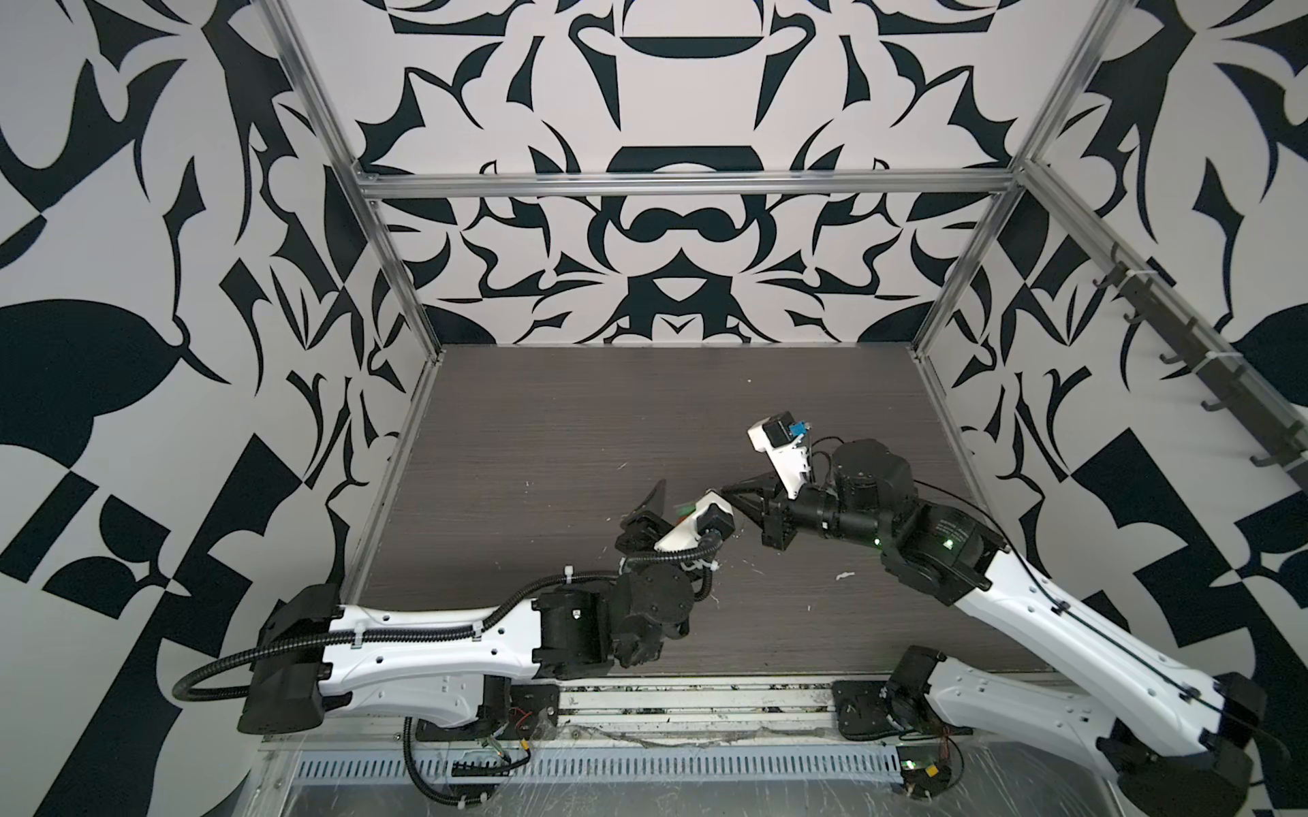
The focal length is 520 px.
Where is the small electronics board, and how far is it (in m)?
(924, 771), 0.710 m
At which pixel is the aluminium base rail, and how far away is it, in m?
(590, 709), 0.763 m
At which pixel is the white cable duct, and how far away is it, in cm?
(354, 764), 71.4 cm
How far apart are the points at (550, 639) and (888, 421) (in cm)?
88.3
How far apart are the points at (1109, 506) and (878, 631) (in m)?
0.385
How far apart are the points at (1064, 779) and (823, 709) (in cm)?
31.9
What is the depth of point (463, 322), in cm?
121.2
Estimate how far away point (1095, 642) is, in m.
0.430
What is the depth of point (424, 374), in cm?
125.1
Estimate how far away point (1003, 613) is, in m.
0.458
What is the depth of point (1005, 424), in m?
0.990
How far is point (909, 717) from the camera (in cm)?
65.7
